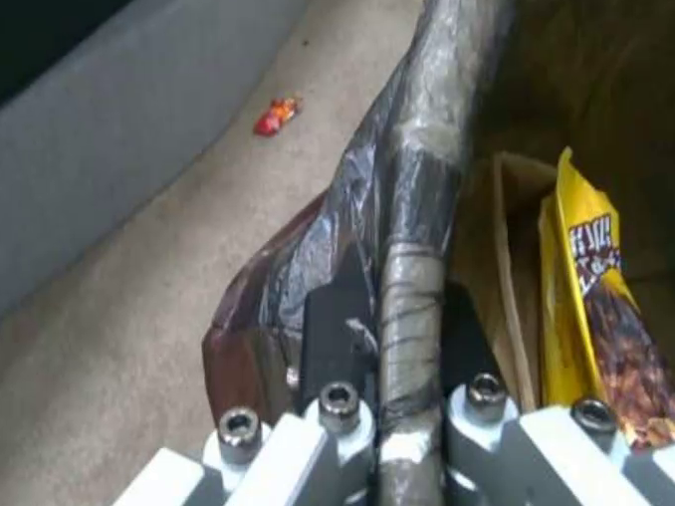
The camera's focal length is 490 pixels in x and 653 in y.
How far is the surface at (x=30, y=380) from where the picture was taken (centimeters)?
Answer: 48.6 cm
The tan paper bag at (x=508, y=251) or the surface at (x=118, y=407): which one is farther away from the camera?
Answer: The surface at (x=118, y=407)
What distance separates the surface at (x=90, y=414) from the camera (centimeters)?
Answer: 47.0 cm
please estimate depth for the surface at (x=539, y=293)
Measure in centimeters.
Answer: 22.8 cm
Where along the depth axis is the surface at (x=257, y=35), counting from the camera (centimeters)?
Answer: 74.1 cm
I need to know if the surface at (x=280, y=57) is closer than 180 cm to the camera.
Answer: Yes
